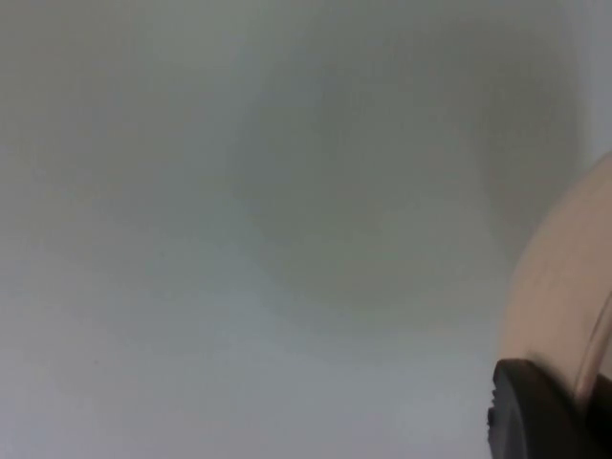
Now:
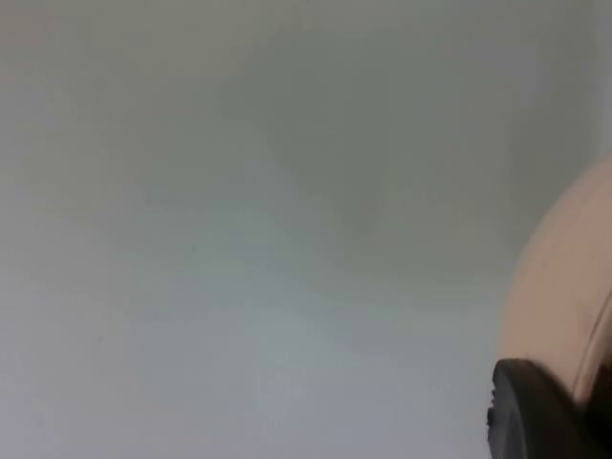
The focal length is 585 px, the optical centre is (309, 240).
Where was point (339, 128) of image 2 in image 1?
[277, 95]
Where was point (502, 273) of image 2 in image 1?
[483, 197]
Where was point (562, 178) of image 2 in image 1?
[523, 84]
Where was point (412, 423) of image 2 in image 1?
[429, 368]
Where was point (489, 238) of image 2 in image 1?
[461, 166]
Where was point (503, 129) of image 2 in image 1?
[447, 50]
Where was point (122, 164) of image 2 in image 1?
[70, 190]
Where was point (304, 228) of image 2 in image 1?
[269, 205]
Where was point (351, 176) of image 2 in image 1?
[302, 141]
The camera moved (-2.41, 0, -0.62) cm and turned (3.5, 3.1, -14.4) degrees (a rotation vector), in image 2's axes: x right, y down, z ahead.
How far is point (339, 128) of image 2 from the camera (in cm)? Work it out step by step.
Match in image 1: (277, 95)
Lens distortion: small
Without the rotation = (277, 95) rotated by (-3.5, -3.1, 14.4) degrees = (278, 124)
Disparity in x = 278 - 339 = -61 px
Pixels from centre = 278 - 309 = -31 px
Depth = (focal length · move right - pixels from centre · move ahead) / disparity = (585 · (-2.41) - (-31) · (-0.62)) / (-61) = (-1409.85 - 19.22) / (-61) = -1429.07 / (-61) = 23.4 cm
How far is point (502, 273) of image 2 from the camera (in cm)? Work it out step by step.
Match in image 1: (483, 197)
Lens distortion: small
Without the rotation = (483, 197) rotated by (-3.5, -3.1, 14.4) degrees = (450, 273)
Disparity in x = 450 - 502 = -52 px
Pixels from centre = 450 - 309 = 141 px
Depth = (focal length · move right - pixels from centre · move ahead) / disparity = (585 · (-2.41) - 141 · (-0.62)) / (-52) = (-1409.85 - (-87.42)) / (-52) = -1322.43 / (-52) = 25.4 cm
